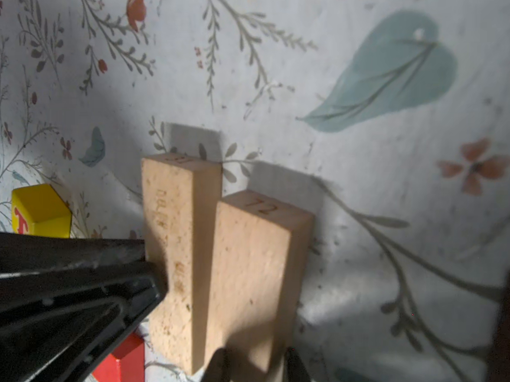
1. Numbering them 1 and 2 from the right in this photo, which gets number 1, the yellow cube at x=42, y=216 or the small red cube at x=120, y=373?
the small red cube
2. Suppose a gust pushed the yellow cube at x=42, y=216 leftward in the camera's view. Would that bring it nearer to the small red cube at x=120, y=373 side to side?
no
